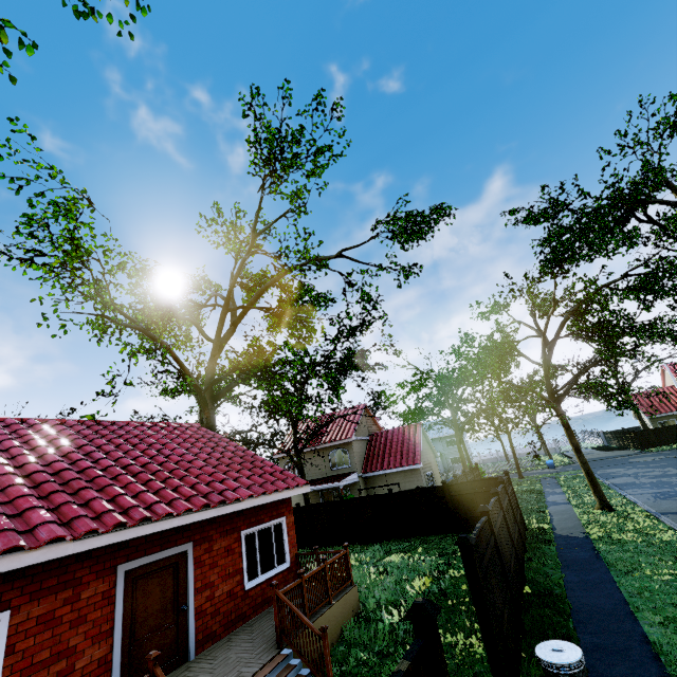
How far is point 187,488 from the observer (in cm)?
862

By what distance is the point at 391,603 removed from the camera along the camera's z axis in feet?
31.6

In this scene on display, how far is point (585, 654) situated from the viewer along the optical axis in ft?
21.4

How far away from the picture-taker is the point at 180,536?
26.2ft

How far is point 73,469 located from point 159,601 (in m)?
3.57

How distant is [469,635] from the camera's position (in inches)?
304

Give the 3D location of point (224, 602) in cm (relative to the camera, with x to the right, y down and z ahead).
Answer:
(-283, 656, 841)

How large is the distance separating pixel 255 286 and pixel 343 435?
588 inches

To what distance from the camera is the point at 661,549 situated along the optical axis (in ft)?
35.8

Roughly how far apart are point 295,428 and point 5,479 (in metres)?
17.8

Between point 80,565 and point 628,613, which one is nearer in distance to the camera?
point 80,565

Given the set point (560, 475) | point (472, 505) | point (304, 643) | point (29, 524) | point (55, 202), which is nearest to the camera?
point (29, 524)

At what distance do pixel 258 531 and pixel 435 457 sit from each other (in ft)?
84.5

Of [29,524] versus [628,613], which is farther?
[628,613]

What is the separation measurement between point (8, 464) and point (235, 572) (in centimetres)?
580

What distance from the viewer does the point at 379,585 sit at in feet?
38.0

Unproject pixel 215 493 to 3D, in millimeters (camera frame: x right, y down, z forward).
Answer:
(-3211, 4038, 8820)

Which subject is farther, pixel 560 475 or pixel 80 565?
pixel 560 475

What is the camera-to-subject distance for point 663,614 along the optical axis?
24.2 ft

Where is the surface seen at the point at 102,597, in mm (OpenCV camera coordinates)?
(-4423, 4838, 6332)

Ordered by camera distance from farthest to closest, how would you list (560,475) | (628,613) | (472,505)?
(560,475) → (472,505) → (628,613)

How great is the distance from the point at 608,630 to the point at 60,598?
420 inches

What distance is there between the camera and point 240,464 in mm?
11633
